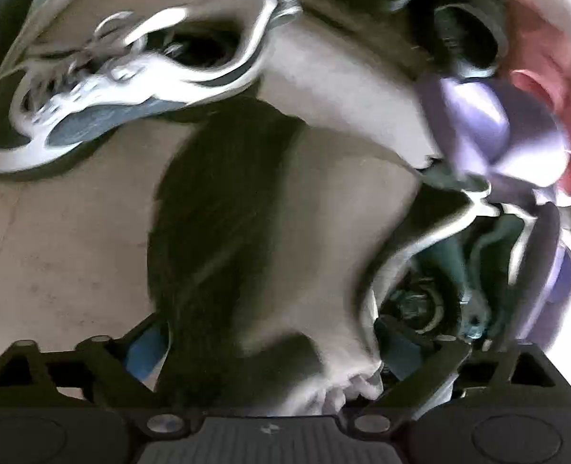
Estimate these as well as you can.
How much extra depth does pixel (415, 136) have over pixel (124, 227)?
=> Something like 2.5 inches.
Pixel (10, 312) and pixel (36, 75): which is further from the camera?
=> It would be pixel (10, 312).
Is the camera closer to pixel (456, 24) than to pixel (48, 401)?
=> no
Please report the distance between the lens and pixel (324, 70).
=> Estimated at 11.1 inches.
